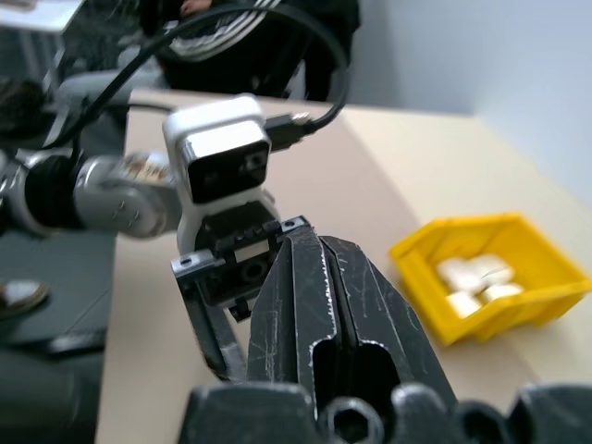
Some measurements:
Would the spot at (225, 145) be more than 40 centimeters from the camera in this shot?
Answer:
No.
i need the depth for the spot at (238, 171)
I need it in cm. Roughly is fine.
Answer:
It's about 18 centimeters away.
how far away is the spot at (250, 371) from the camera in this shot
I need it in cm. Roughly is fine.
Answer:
Close to 6 centimeters.
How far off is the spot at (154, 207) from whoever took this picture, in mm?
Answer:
277 millimeters.
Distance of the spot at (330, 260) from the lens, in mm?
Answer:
Around 75 millimeters.
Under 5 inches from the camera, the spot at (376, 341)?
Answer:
Yes.
